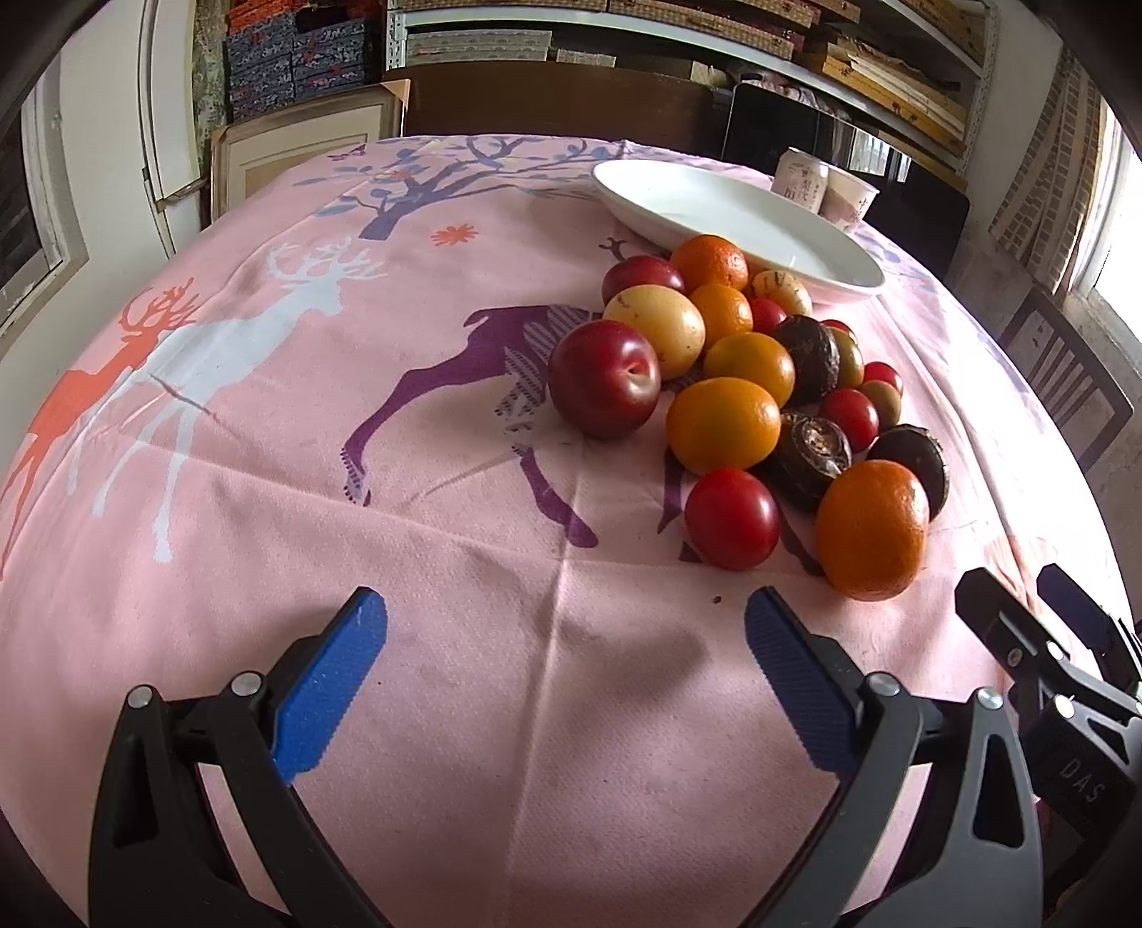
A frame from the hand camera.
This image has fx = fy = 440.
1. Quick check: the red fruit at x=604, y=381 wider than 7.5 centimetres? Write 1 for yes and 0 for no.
0
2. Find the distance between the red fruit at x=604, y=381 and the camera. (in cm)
Around 14.0 centimetres
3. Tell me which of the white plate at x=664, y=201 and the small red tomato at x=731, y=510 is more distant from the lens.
The white plate
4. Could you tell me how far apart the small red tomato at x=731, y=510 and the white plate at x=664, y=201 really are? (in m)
Around 0.338 metres
